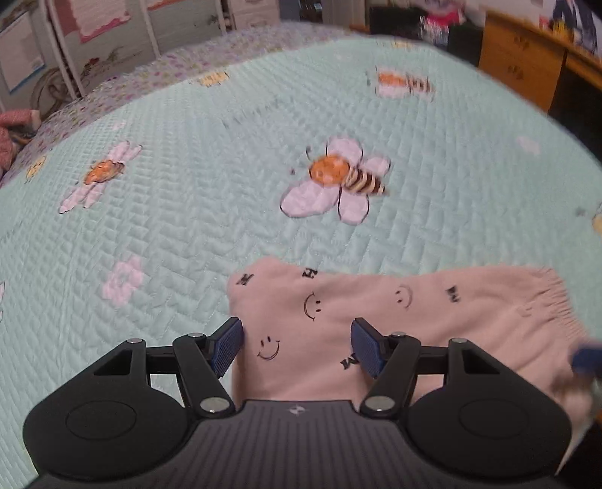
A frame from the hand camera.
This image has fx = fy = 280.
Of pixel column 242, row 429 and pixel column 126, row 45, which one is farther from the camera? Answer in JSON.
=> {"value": "pixel column 126, row 45"}
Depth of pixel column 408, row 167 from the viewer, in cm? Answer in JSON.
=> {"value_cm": 27.6}
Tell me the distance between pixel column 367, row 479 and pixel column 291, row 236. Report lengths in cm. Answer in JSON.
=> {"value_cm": 20.7}
